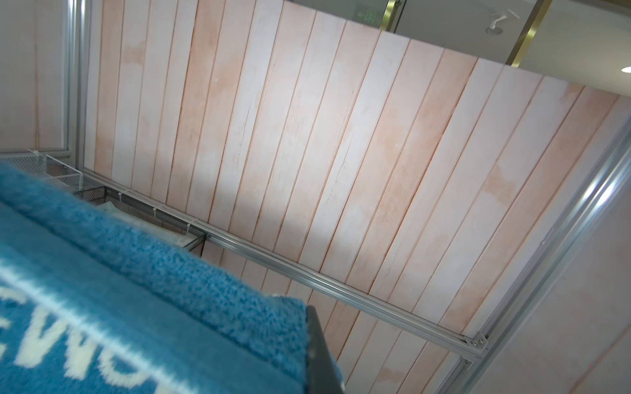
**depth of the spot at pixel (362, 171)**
21.2 in.

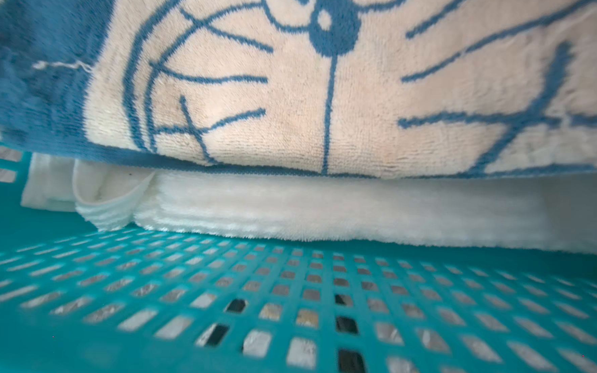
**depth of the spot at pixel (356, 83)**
3.8 in.

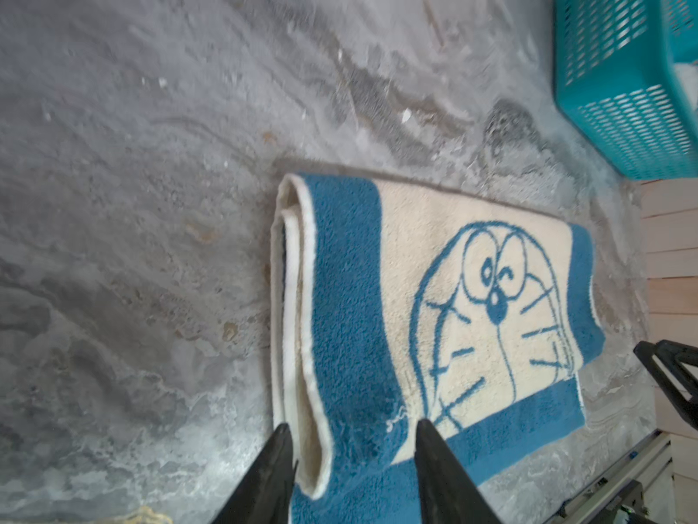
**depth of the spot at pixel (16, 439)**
4.2 in.

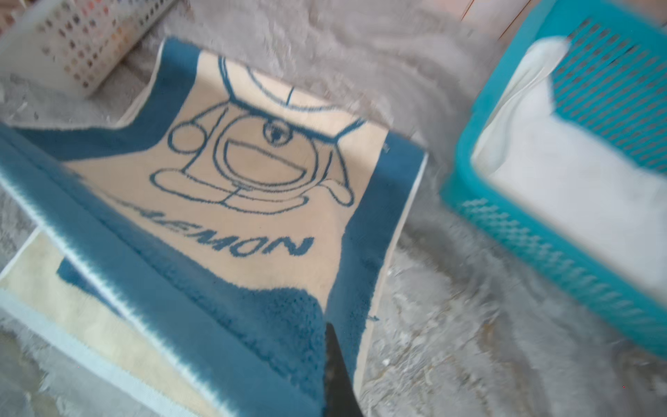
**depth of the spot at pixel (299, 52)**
13.1 in.

